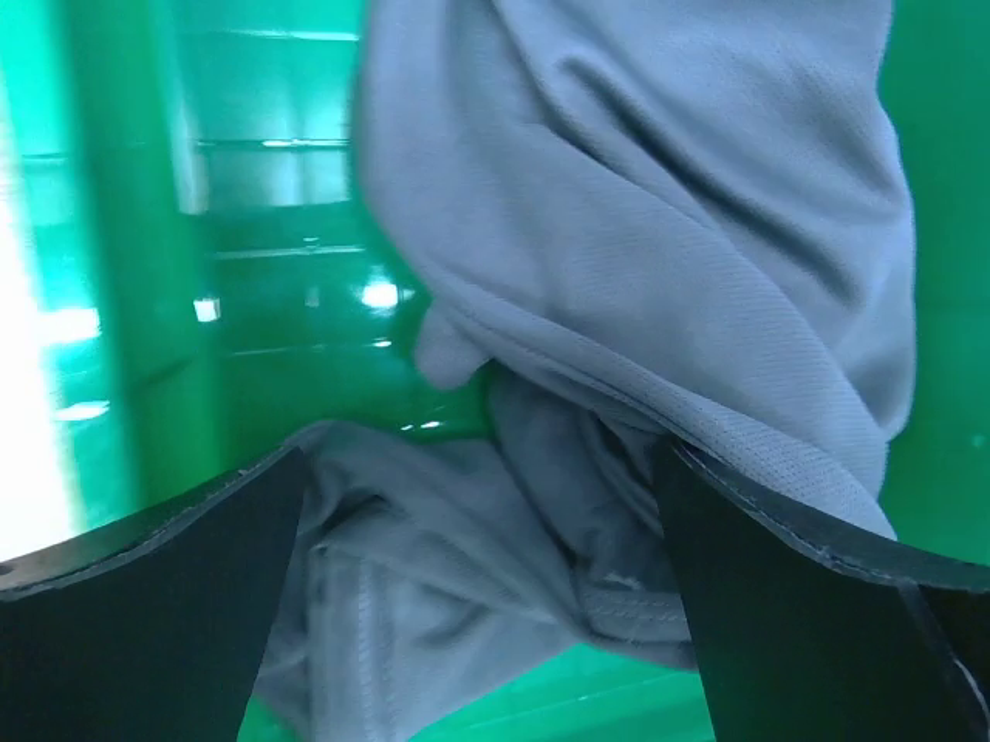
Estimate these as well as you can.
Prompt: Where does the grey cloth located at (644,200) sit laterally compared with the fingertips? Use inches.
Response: Around 1.6 in to the right.

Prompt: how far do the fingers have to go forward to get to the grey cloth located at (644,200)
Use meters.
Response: 0.045 m ahead.

